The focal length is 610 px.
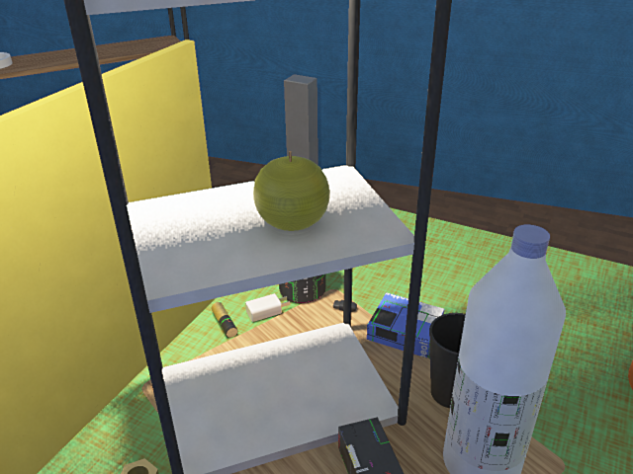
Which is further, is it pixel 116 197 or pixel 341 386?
pixel 341 386

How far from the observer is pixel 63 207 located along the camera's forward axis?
1.01 meters

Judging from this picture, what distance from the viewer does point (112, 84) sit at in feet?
3.42

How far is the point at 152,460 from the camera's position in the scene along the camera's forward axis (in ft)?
2.30

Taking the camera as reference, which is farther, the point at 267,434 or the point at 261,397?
the point at 261,397

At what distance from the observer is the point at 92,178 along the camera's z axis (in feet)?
3.46

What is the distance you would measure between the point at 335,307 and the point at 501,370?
38.4 cm

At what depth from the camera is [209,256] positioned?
22.85 inches

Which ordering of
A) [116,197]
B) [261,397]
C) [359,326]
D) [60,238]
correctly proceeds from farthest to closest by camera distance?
1. [60,238]
2. [359,326]
3. [261,397]
4. [116,197]

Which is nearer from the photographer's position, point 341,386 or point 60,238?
point 341,386

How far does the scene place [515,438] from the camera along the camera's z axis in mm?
614

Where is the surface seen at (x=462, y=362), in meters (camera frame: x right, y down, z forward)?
(0.146, 0.126, 0.605)

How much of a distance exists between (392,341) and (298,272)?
1.071ft

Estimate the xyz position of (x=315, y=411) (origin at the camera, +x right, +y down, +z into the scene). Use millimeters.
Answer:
(-2, 214, 742)

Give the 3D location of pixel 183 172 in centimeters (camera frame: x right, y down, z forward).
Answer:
(-28.1, -13.7, 128.1)

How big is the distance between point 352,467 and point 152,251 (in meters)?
0.32

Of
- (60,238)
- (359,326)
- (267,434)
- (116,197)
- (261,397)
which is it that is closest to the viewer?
(116,197)

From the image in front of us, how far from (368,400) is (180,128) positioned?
727 millimetres

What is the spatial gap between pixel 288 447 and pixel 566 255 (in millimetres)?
608

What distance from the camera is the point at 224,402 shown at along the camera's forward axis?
75.6 centimetres

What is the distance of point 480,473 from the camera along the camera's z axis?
64.7 centimetres

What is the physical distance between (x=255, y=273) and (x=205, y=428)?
0.876ft

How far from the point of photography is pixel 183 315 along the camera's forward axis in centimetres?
141.6
